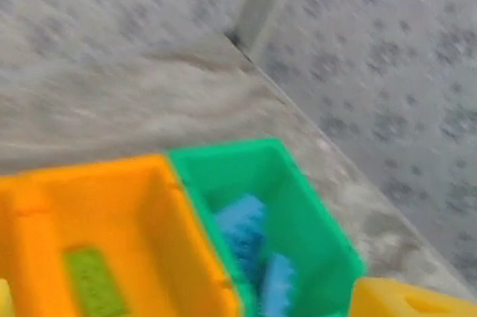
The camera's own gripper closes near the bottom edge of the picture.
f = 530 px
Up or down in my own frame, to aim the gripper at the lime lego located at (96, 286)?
down
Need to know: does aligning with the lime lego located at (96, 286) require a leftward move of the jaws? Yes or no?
yes
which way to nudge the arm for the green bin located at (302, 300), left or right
right
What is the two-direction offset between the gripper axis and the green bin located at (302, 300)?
11.0 cm right / 28.2 cm down
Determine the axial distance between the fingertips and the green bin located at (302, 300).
28.3 cm
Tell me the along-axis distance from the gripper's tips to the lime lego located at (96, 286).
25.0 cm
